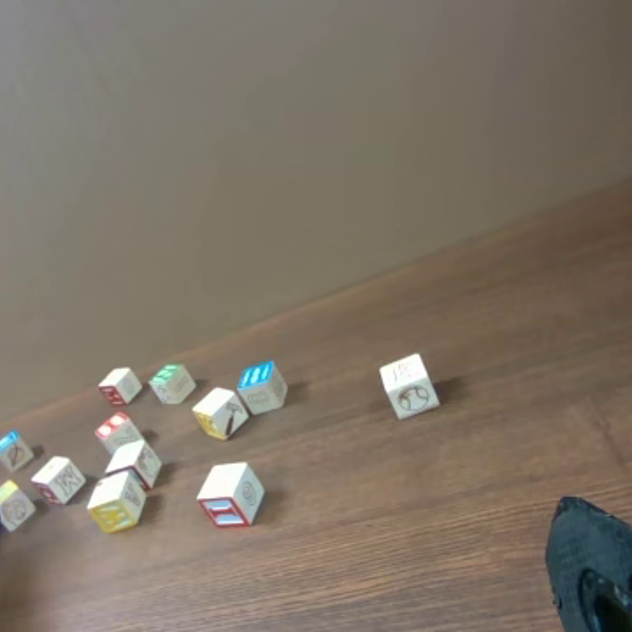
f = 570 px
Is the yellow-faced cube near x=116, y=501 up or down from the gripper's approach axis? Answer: down
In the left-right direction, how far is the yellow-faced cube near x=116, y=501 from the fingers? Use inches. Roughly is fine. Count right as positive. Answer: -5
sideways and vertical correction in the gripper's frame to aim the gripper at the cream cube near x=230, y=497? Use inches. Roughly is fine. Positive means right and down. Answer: -1, 7
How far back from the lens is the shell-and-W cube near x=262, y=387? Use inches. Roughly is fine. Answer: 19
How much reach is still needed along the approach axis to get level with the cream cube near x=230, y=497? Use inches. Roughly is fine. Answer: 8
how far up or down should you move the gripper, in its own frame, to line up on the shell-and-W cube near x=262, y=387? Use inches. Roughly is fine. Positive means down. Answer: 7
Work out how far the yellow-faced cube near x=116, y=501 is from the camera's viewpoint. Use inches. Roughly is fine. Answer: 17
